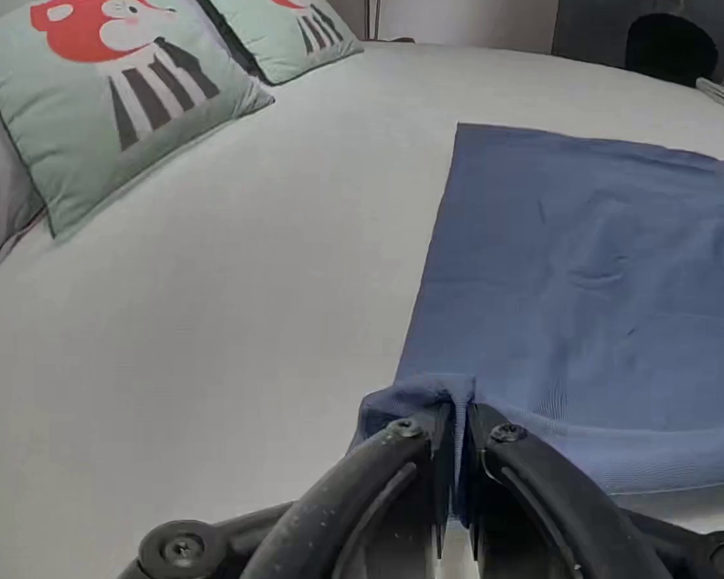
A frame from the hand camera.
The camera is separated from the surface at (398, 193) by 33.0 centimeters.
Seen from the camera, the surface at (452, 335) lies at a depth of 21.0 centimeters.
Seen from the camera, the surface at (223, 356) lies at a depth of 22.7 centimeters.
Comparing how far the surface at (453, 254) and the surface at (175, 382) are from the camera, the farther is the surface at (453, 254).
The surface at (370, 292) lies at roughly 24.7 centimeters from the camera.
